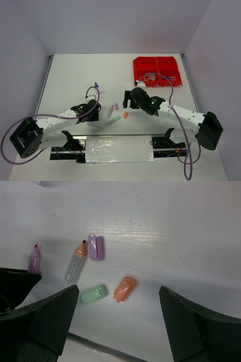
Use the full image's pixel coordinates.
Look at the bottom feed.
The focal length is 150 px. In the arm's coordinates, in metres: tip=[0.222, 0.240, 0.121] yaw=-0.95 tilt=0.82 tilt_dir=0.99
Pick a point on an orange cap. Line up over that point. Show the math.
Orange cap: pixel (124, 289)
Going straight down, the gripper lands at: (143, 274)
Gap right in the picture: about -0.027 m
Gap up in the picture: about -0.022 m
Picture right, in the arm's axes = (cos(yaw), sin(yaw)) = (cos(-0.95), sin(-0.95)) = (0.582, -0.813)
Picture up, in the arm's axes = (-sin(yaw), cos(yaw)) = (0.813, 0.582)
Move = gap right * picture right + gap up * picture up = -0.027 * (0.582, -0.813) + (-0.022) * (0.813, 0.582) = (-0.034, 0.009) m
New position = tip + move = (0.222, 0.240) + (-0.034, 0.009) = (0.188, 0.249) m
Distance to move = sqrt((-0.034)^2 + 0.009^2) = 0.035 m
Already lined up (within 0.02 m)? 0.035 >= 0.02, so no
